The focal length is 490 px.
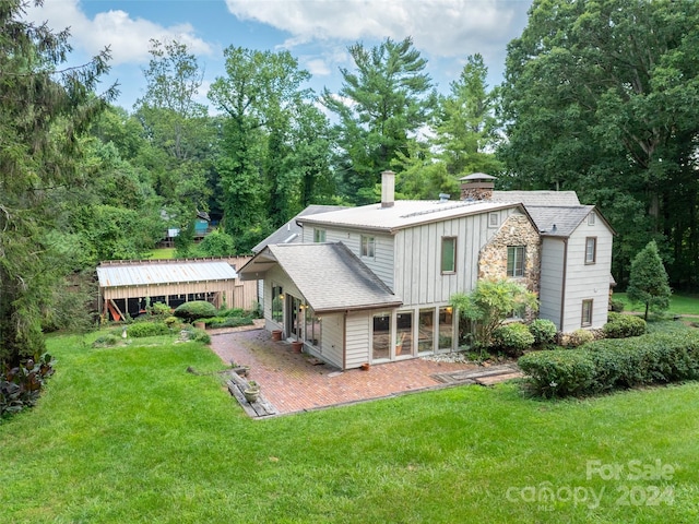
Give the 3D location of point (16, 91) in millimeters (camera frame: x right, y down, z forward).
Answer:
(-6282, -3229, 9234)

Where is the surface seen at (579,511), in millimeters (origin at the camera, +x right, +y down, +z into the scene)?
(3002, 3258, 6383)

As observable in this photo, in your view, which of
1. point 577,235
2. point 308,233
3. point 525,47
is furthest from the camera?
point 525,47

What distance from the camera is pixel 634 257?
92.5ft

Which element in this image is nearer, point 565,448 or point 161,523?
point 161,523

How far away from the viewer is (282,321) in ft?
59.0

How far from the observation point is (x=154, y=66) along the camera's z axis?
112ft

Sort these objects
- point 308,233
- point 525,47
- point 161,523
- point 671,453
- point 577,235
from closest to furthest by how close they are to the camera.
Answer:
1. point 161,523
2. point 671,453
3. point 577,235
4. point 308,233
5. point 525,47

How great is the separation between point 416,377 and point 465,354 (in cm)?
279

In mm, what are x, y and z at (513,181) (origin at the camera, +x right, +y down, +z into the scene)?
(11558, -5645, 34375)

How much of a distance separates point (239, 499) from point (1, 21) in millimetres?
9436

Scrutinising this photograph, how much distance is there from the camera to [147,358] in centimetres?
1478

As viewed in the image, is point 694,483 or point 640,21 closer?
point 694,483

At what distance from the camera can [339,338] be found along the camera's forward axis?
46.1 feet

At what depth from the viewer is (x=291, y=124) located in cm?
3466

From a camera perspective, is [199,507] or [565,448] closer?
[199,507]

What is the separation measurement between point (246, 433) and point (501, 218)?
10.8m

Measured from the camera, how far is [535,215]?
59.3 feet

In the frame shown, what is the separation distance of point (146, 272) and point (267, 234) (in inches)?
525

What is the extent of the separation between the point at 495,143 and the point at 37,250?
30.6 metres

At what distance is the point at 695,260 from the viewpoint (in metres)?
32.1

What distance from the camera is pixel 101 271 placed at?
21.6m

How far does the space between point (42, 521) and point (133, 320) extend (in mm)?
15175
